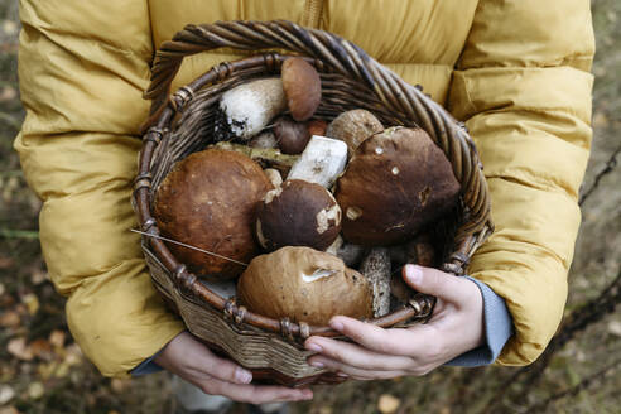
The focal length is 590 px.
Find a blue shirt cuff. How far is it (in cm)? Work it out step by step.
Pixel: (491, 330)
Edge pixels: (479, 365), (497, 295)
Span in the image = √((497 - 479)² + (365 - 295)²) = 72 px
Actual span ≈ 6.2 cm
Depth = focal length · actual span / span in the image = 590 · 6.2 / 72 = 50.8 cm
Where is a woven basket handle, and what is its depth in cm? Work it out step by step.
Pixel: (351, 68)
Edge pixels: (187, 25), (487, 189)
Span in the image = √((487 - 187)² + (189 - 25)²) = 342 px
Actual span ≈ 26.6 cm
Depth = focal length · actual span / span in the image = 590 · 26.6 / 342 = 45.9 cm
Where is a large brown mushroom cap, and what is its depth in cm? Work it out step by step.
Pixel: (304, 287)
Edge pixels: (239, 280), (371, 294)
Span in the image = √((371 - 239)² + (294 - 280)²) = 133 px
Actual span ≈ 10.4 cm
Depth = focal length · actual span / span in the image = 590 · 10.4 / 133 = 46.1 cm
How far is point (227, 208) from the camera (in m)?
0.50
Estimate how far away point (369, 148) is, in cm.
51.2
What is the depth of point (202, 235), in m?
0.48
